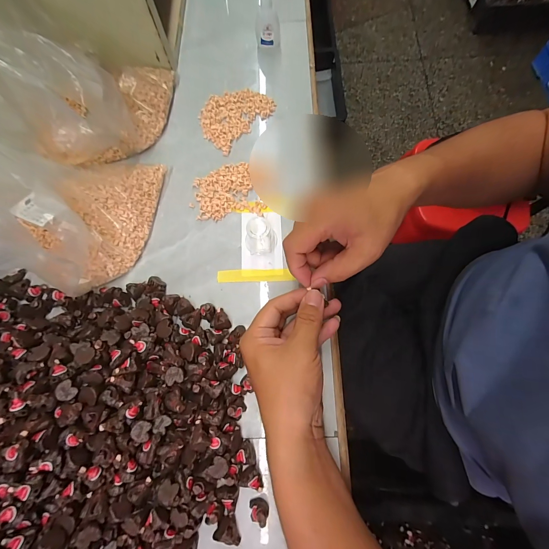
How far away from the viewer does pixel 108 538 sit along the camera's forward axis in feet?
0.843

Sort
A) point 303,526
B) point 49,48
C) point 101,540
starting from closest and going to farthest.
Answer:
1. point 303,526
2. point 101,540
3. point 49,48

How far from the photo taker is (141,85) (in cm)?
39.6

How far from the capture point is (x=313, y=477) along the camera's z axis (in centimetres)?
22.5

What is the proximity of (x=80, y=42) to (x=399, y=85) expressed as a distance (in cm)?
137.1

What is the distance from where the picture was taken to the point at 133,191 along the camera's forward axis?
0.360m

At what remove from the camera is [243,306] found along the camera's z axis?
339 millimetres

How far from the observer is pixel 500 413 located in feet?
0.845

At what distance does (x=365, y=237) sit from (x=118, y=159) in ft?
1.149

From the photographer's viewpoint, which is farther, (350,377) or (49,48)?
(350,377)

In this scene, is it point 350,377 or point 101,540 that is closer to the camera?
point 101,540

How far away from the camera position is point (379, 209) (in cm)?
25.1

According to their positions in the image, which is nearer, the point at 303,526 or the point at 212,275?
the point at 303,526

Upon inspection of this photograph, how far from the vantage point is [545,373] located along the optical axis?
23.2 cm

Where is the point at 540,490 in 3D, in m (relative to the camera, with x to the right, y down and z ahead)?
(0.202, 0.163, 0.218)

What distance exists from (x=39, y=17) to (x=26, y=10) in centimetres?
1.2

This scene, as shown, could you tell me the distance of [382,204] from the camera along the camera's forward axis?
0.822ft

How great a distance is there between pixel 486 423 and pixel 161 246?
39.3 centimetres

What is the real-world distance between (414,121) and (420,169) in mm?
1234

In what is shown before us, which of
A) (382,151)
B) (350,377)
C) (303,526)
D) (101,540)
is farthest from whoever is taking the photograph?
(382,151)

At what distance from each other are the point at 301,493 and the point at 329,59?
1501 mm

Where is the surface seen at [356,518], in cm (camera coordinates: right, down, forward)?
(6.7, 20.0, 23.7)

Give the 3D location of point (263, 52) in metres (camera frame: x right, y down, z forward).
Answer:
(-0.017, -0.345, 0.449)
